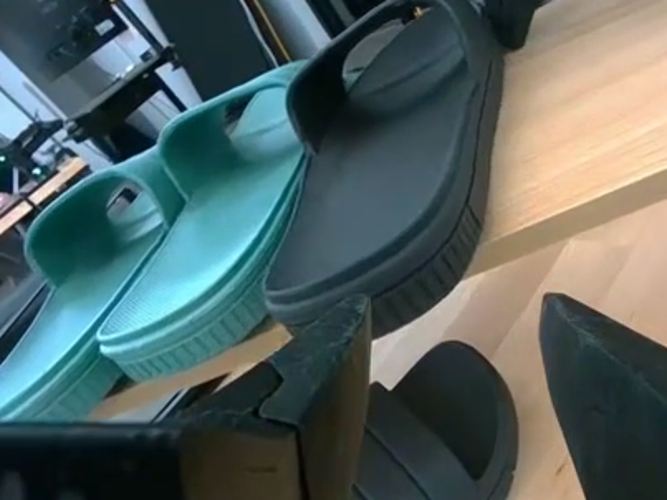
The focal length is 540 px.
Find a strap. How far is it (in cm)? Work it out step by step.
Location: (76, 235)
Opposite edges: (26, 257), (169, 180)
Apparent size = sqrt((169 - 26)^2 + (257 - 180)^2) = 162 px
Actual size ≈ 9.8 cm
Distance = focal length * actual size / apparent size = 540 * 9.8 / 162 = 32.7 cm
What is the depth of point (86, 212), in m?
0.328
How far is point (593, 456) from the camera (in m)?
0.082
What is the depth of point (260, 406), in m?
0.064
